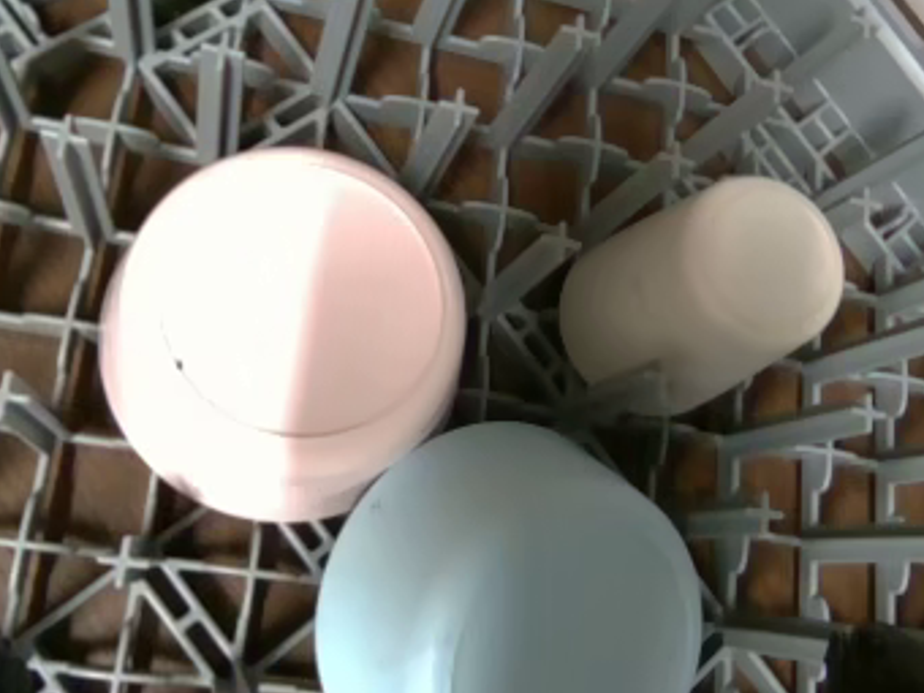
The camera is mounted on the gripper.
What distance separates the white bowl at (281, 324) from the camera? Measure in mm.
248 mm or so.

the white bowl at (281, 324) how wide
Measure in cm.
It's about 11 cm across.

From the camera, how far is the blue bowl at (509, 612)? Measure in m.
Its depth is about 0.23 m.

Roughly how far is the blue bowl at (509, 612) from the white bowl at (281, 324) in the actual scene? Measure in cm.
Estimated: 10 cm.

